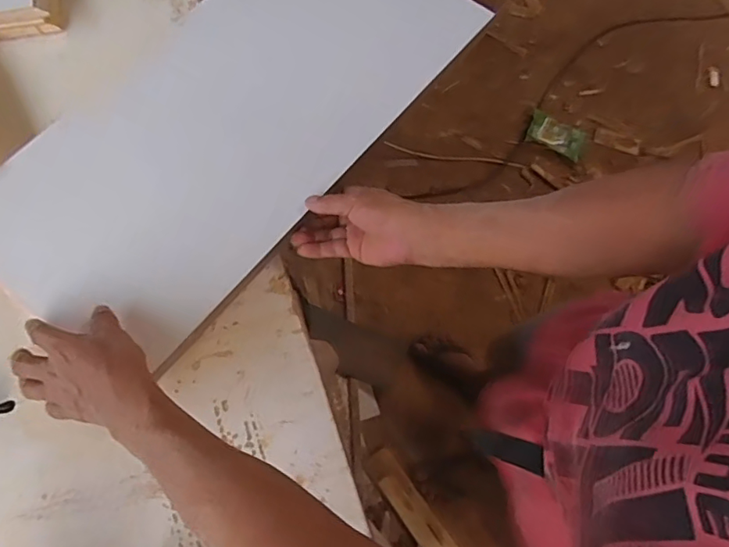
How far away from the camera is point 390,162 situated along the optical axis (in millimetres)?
1426

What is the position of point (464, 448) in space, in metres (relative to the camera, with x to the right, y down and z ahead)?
(0.232, 0.409, 1.241)

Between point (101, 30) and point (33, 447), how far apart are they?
1.618 feet

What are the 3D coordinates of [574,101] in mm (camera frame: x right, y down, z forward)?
(630, -515, 1618)

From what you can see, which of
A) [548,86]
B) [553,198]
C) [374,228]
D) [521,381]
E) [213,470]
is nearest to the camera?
[213,470]

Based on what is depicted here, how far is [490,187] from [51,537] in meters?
1.293

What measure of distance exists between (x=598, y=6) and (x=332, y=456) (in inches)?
67.00

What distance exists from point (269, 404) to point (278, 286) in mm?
120

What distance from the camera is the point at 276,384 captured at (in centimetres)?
52.6

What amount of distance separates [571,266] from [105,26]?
61.1 cm

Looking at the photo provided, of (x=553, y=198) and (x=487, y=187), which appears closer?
(x=553, y=198)

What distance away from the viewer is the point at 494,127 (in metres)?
1.582

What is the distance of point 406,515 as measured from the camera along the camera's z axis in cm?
118.5

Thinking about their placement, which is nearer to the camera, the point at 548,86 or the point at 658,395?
the point at 658,395

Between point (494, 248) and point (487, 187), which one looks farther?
point (487, 187)

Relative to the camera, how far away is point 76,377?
0.401m

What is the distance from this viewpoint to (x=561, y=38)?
5.414ft

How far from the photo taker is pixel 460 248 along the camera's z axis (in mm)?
471

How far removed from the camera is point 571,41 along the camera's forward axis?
1658mm

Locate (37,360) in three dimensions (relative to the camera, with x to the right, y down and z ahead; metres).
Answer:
(-0.273, 0.073, 0.428)

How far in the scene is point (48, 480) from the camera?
18.99 inches

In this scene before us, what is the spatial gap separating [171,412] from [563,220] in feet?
1.094

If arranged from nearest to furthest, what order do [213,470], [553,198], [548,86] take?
1. [213,470]
2. [553,198]
3. [548,86]
